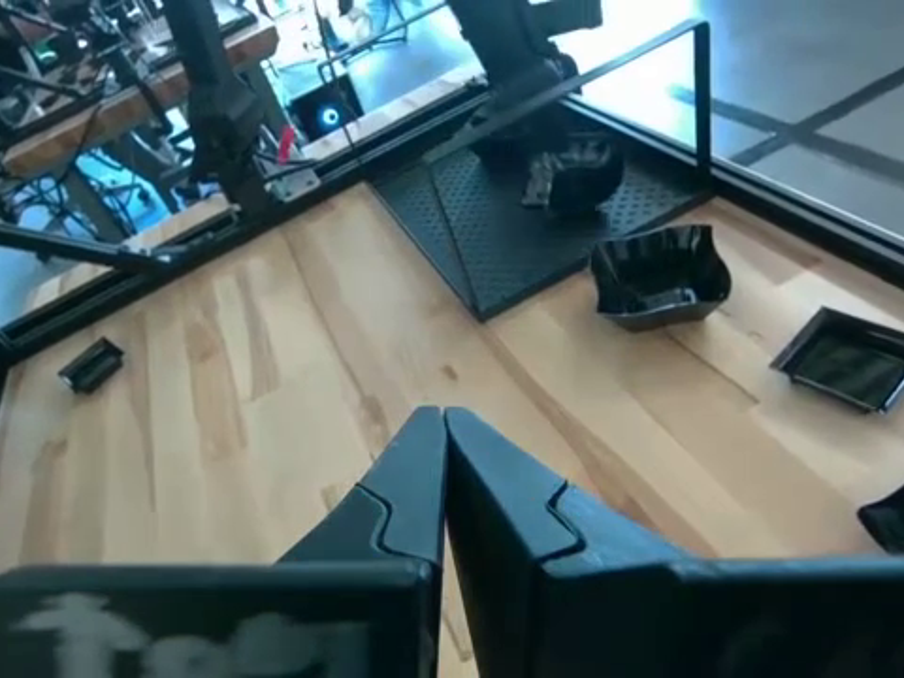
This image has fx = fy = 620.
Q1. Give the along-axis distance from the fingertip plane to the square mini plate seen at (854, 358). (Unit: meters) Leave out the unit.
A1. 0.242

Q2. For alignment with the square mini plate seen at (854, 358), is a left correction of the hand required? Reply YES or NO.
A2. NO

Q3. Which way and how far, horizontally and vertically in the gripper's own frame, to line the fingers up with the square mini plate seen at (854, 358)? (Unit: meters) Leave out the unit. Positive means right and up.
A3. 0.265, -0.087

